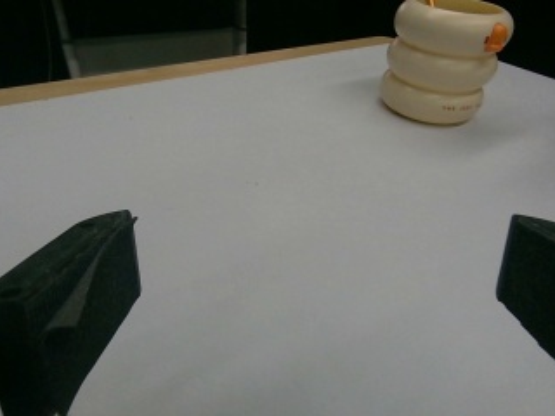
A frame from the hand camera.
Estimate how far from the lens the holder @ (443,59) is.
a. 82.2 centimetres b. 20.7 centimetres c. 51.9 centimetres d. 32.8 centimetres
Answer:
d
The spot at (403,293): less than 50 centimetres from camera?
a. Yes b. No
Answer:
a
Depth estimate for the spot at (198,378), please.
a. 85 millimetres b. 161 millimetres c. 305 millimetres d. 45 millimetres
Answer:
b
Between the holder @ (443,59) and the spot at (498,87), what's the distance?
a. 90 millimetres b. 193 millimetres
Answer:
b
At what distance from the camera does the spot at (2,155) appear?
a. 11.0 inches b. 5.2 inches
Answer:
a
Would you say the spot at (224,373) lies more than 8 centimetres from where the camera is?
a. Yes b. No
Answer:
a
